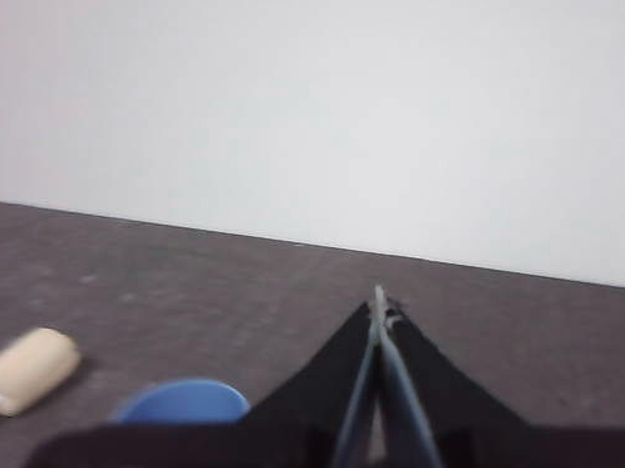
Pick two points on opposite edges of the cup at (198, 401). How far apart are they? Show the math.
Actual span ≈ 7.6 cm
Endpoints: (127, 401), (247, 401)
Span in the image = 247 - 127 = 120 px
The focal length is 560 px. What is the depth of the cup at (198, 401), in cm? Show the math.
Depth = focal length · actual span / span in the image = 560 · 7.6 / 120 = 35.5 cm
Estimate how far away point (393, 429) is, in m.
0.106
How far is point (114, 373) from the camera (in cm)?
55.4
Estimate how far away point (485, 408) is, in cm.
8.5
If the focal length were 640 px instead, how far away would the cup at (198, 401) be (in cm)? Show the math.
Depth = focal length · actual span / span in the image = 640 · 7.6 / 120 = 40.5 cm
